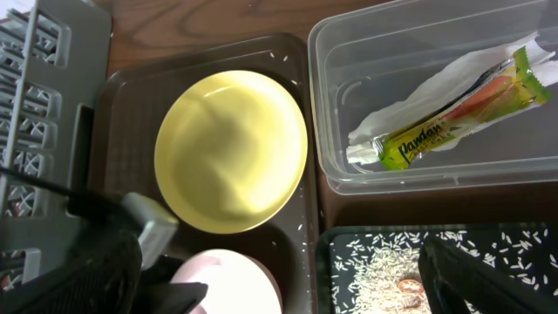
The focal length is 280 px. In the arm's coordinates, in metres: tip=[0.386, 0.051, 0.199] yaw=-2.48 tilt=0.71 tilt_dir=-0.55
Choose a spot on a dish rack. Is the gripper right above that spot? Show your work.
Dish rack: at (55, 37)
Where the gripper would land: (334, 234)
Error right in the picture ≈ -0.337 m
Error up in the picture ≈ 0.240 m
Picture right, in the arm's axes = (cos(yaw), sin(yaw)) = (cos(-2.48), sin(-2.48)) = (-0.789, -0.614)
Picture up, in the arm's axes = (-sin(yaw), cos(yaw)) = (0.614, -0.789)
Move = error right × picture right + error up × picture up = -0.337 × (-0.789, -0.614) + 0.240 × (0.614, -0.789) = (0.413, 0.018) m
Goal = tip + move = (0.386, 0.051) + (0.413, 0.018) = (0.799, 0.069) m
Length of the move = √(0.413² + 0.018²) = 0.413 m
Lined up (within 0.02 m)? 0.413 ≥ 0.02, so no
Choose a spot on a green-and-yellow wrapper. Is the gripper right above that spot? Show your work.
Green-and-yellow wrapper: at (506, 90)
Where the gripper would land: (334, 234)
Error right in the picture ≈ 0.145 m
Error up in the picture ≈ 0.114 m
Picture right, in the arm's axes = (cos(yaw), sin(yaw)) = (cos(-2.48), sin(-2.48)) = (-0.789, -0.614)
Picture up, in the arm's axes = (-sin(yaw), cos(yaw)) = (0.614, -0.789)
Move = error right × picture right + error up × picture up = 0.145 × (-0.789, -0.614) + 0.114 × (0.614, -0.789) = (-0.044, -0.179) m
Goal = tip + move = (0.386, 0.051) + (-0.044, -0.179) = (0.342, -0.128) m
Length of the move = √((-0.044)² + (-0.179)²) = 0.184 m
Lined up (within 0.02 m)? 0.184 ≥ 0.02, so no
